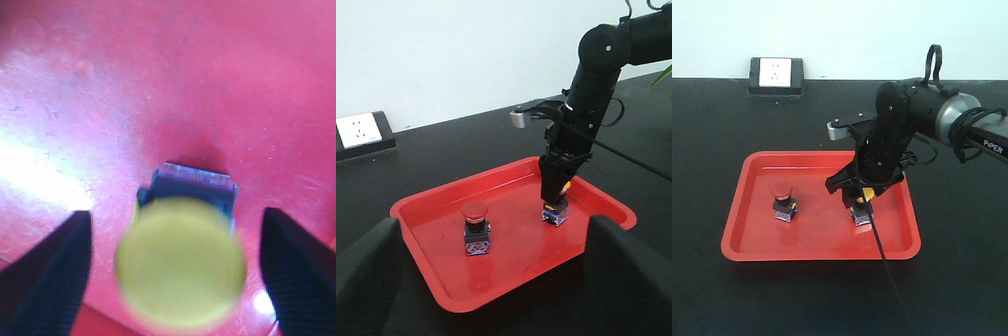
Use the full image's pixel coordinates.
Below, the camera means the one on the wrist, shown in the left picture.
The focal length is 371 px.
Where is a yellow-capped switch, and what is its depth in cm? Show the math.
Position in the image: (181, 261)
Endpoints: (123, 233), (247, 264)
Apparent span = sqrt((247 - 123)^2 + (264 - 233)^2) = 128 px
True span ≈ 3.8 cm
Distance from the camera = focal length * true span / apparent span = 371 * 3.8 / 128 = 11.0 cm
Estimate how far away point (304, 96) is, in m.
0.17
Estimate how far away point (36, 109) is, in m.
0.18
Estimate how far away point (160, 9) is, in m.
0.17
